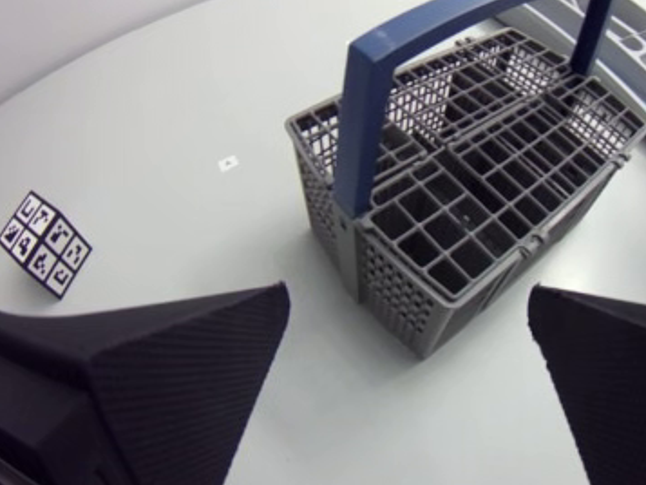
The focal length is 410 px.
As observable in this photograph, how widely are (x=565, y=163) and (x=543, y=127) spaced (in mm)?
34

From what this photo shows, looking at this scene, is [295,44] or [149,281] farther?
[295,44]

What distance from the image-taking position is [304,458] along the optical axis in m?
0.252

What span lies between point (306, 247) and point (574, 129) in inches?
8.68

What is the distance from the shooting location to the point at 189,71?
47.0 centimetres

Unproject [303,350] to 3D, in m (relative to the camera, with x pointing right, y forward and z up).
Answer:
(-0.016, 0.291, -0.078)

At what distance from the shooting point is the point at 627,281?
0.285 meters

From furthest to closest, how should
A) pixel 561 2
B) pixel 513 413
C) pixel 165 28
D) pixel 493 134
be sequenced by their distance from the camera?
pixel 165 28, pixel 561 2, pixel 513 413, pixel 493 134

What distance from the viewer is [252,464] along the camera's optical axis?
0.826ft

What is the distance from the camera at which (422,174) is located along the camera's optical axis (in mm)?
217

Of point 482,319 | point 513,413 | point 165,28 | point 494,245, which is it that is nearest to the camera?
point 494,245

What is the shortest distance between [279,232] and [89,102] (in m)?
0.348

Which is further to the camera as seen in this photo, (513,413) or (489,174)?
(513,413)

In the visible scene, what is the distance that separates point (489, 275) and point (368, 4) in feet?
1.652

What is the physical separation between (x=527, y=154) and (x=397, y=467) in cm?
22.0

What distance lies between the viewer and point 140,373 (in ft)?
0.187

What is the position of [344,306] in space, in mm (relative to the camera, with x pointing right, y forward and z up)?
(15, 305, -48)

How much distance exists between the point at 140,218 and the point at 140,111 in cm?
15.8

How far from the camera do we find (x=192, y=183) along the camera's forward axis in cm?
37.7

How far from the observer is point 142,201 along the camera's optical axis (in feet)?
1.217

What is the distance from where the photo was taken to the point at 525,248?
0.607ft

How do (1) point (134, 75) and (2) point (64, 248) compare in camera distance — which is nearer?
(2) point (64, 248)

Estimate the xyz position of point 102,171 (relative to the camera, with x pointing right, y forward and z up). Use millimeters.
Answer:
(-244, 397, 68)
